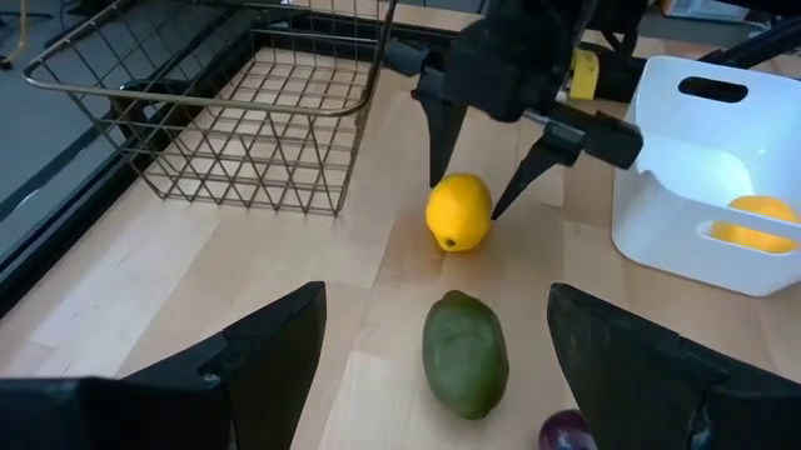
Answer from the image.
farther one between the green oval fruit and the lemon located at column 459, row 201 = The lemon
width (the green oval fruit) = 47 millimetres
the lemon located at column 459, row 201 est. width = 48 millimetres
